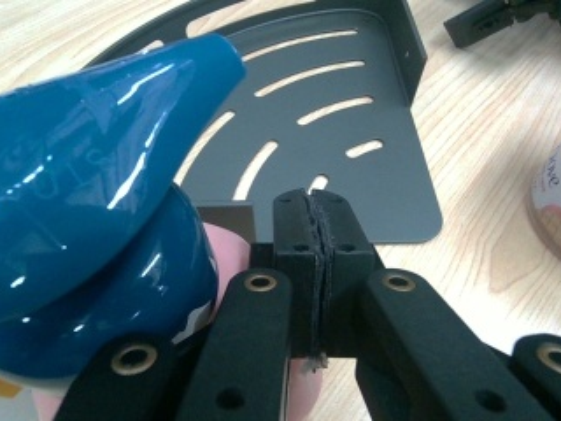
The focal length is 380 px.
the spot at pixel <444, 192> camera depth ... 22.1 centimeters
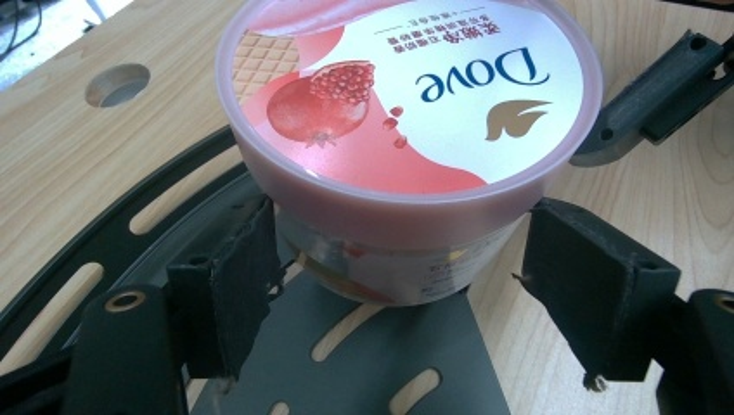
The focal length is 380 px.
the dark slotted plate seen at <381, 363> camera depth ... 16.5 centimeters
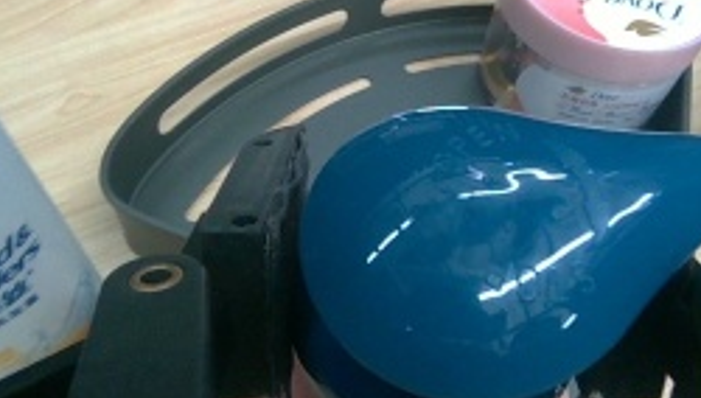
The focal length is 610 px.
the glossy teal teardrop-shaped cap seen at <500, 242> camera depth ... 7.1 centimeters
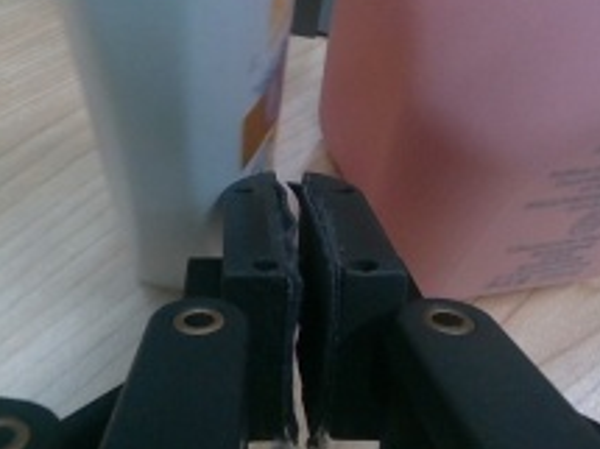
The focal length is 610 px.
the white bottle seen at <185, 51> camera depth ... 8.6 centimeters
